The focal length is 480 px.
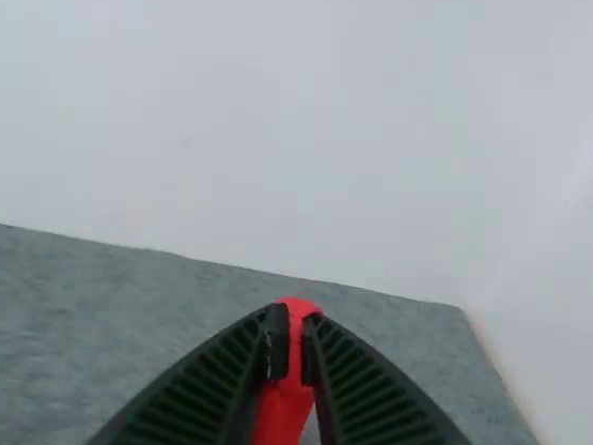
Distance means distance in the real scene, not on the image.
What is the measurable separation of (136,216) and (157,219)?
0.020 meters

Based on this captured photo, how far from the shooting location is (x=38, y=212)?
1.524 feet

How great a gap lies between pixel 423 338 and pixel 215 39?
37.9cm

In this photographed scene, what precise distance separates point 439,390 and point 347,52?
33.9cm

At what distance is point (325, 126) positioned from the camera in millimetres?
455

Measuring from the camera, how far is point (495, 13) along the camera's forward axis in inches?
16.15

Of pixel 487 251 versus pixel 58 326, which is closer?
pixel 58 326

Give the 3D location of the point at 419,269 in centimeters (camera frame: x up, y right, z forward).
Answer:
(-5.9, 15.5, 60.1)

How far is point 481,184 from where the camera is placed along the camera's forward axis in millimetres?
531

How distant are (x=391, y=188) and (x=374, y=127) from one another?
80 mm

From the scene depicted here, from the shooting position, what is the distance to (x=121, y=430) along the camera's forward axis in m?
0.083

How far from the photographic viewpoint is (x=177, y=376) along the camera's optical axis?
9.8cm

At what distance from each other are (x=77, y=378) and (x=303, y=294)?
0.234 metres

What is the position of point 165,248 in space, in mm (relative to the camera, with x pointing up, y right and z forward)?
(-27, -136, 510)

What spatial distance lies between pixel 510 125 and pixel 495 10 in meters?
0.124

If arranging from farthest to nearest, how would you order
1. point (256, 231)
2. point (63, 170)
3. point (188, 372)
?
point (256, 231), point (63, 170), point (188, 372)

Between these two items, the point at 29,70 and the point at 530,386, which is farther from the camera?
the point at 530,386

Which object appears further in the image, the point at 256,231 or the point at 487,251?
the point at 487,251

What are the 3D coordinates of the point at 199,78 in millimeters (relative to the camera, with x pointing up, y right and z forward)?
(120, -81, 409)

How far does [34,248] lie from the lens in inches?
17.31

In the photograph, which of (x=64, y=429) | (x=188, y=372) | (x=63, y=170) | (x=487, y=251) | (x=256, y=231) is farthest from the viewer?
(x=487, y=251)

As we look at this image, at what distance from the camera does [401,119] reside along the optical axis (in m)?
0.462

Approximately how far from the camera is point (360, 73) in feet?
1.398
